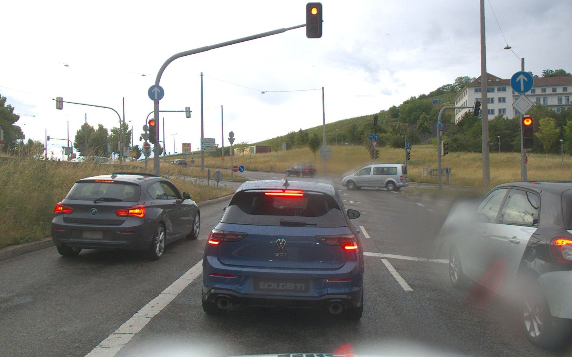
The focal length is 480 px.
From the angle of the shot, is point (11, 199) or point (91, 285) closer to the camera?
point (91, 285)

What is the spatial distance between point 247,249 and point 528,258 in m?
2.85

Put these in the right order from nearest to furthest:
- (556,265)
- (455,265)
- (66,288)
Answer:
(556,265) < (66,288) < (455,265)

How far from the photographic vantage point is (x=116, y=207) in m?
7.83

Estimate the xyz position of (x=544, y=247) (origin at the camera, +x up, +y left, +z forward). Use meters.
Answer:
(-0.64, -2.39, 4.53)

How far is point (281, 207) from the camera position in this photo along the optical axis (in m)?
4.94

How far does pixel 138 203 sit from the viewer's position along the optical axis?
789 cm

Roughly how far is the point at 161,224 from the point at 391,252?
186 inches

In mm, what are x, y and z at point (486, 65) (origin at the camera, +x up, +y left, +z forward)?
(6026, -11254, 27708)

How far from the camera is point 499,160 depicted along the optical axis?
68519 millimetres

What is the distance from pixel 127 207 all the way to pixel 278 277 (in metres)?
4.09

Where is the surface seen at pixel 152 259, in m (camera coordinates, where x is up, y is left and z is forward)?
(-1.33, 2.29, 7.94)

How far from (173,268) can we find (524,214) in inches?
202

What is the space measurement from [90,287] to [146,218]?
1.70m

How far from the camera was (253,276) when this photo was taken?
15.5ft

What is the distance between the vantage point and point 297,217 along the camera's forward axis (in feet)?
15.7

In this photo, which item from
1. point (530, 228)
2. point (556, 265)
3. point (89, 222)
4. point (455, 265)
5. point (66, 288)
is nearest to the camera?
point (556, 265)

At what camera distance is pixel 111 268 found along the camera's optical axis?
303 inches

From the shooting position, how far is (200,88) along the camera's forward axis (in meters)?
58.2

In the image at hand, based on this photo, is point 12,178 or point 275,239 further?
point 12,178

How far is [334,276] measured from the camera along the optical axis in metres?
4.58

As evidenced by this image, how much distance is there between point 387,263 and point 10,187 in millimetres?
7368

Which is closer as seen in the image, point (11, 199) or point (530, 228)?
point (530, 228)
